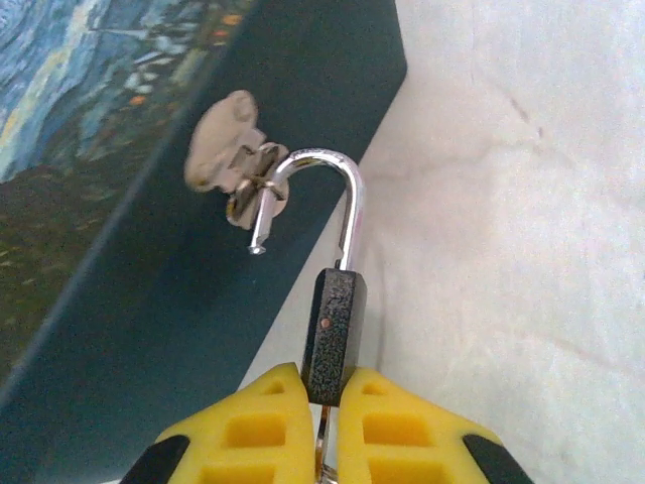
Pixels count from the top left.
### At what distance from the camera does the spot at pixel [584, 284] appear in inches? Round it.
4 inches

### Estimate the camera's range to the spot at pixel [542, 43]. Give it in inches. Round it.
5 inches

### Along the viewing direction, how far away is the spot at pixel [141, 165] in inches? Round it.
3 inches

### Please give distance of the spot at pixel [245, 243] from the spot at pixel [584, 284]. Give it in inches. Round it.
4 inches

### Compute the depth of the spot at pixel [168, 353] in camera coordinates. Give it in inches. Round it.
4 inches

### Given the spot at pixel [294, 395] and the spot at pixel [635, 215], return the one closer to the camera.
the spot at pixel [294, 395]

### Could you estimate how far the spot at pixel [245, 243] is from the camera in inches? Round it.
4 inches

### Measure how far the spot at pixel [294, 395] and the spot at pixel [635, 215] are from each other. Give it in inches. Round it.
4 inches

